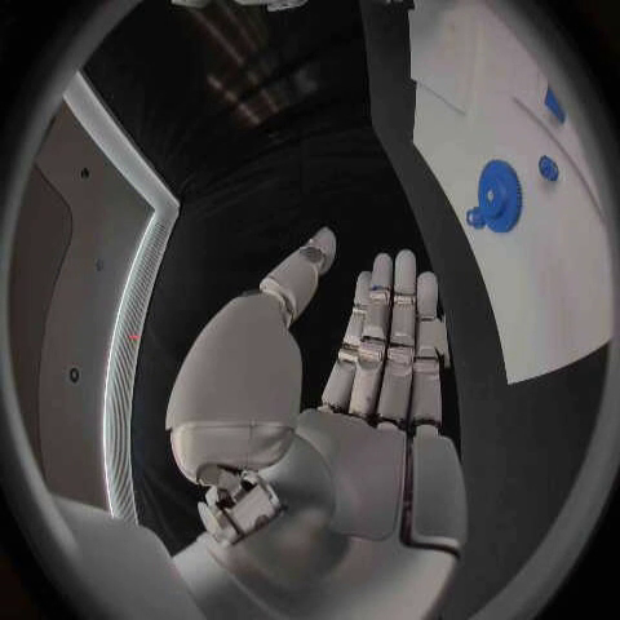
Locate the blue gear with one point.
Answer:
[499,195]

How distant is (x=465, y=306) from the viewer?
0.222 metres

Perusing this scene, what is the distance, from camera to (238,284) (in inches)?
31.37

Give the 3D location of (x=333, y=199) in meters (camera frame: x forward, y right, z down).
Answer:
(0.791, 0.103, -0.431)

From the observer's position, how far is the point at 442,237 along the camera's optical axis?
26.9cm

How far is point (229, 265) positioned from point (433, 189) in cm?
90.3

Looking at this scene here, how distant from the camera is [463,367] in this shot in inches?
9.41

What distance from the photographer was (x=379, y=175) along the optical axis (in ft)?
2.449

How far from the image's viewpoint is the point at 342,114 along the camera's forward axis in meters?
0.940

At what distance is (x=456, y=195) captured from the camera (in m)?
0.187

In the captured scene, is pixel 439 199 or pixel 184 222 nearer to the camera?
pixel 439 199

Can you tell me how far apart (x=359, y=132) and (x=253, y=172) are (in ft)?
2.440

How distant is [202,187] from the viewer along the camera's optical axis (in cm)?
124.8

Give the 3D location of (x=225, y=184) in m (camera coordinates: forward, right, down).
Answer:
(1.131, -0.670, -0.779)

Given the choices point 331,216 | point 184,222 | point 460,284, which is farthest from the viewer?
point 184,222

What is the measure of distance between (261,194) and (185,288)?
66.9 cm

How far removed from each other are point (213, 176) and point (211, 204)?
29.7 cm

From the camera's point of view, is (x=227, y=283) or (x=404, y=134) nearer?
(x=404, y=134)
